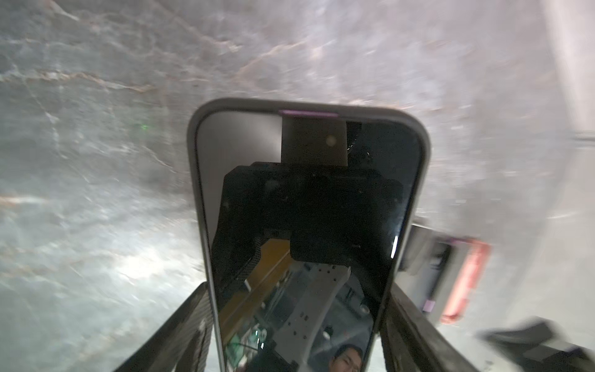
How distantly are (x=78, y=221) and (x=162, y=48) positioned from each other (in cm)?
9.1

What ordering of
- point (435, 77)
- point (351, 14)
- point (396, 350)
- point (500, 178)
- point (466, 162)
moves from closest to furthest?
1. point (396, 350)
2. point (351, 14)
3. point (435, 77)
4. point (466, 162)
5. point (500, 178)

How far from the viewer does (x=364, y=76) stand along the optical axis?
168 millimetres

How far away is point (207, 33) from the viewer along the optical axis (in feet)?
0.37

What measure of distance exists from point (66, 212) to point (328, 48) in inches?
6.87

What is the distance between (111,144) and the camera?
10.3 cm

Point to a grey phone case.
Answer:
(193, 167)

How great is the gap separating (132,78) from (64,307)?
117 mm

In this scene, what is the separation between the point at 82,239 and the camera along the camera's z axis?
0.11 m

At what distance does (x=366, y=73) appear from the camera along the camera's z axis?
0.553ft

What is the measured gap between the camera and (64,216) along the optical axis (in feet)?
0.33

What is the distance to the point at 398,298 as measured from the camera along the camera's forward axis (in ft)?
0.23

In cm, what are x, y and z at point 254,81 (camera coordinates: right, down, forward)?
(-2.6, -5.5, 12.9)

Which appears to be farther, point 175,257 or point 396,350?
point 175,257

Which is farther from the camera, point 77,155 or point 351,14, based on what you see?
point 351,14

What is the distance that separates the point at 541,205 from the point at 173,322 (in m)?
0.84

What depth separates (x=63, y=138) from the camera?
0.310 feet

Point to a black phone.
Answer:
(306, 199)

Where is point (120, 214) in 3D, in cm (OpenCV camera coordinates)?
(-9.5, 1.9, 11.2)
